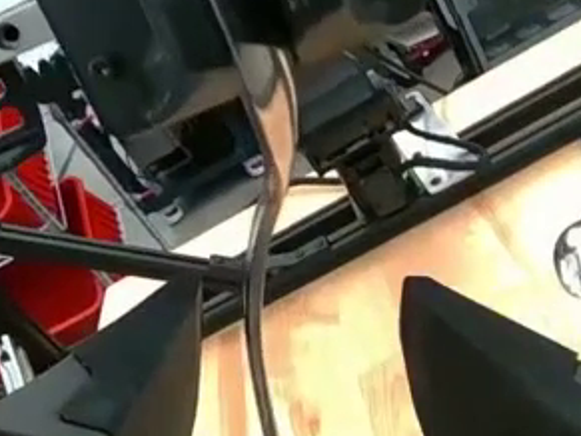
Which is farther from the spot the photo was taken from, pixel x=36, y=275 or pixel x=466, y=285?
Pixel x=36, y=275
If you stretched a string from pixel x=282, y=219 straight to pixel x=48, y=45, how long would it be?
Around 21.3 inches
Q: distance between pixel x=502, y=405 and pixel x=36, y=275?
Around 69.0 inches
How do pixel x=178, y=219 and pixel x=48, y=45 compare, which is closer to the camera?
Pixel x=48, y=45
